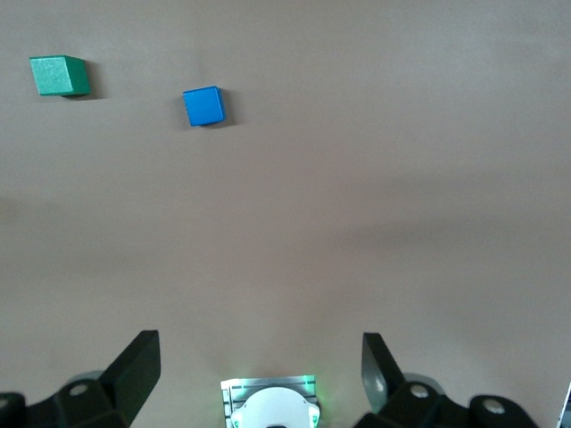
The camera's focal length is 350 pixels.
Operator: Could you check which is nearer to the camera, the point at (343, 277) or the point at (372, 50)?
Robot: Pretty sure it's the point at (372, 50).
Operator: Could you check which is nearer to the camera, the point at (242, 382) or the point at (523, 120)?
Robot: Pretty sure it's the point at (523, 120).
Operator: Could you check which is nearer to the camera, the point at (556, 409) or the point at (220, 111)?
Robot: Pretty sure it's the point at (220, 111).
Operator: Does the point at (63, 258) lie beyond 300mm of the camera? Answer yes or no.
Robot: Yes
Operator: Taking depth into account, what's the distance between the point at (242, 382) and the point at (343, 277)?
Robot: approx 309mm
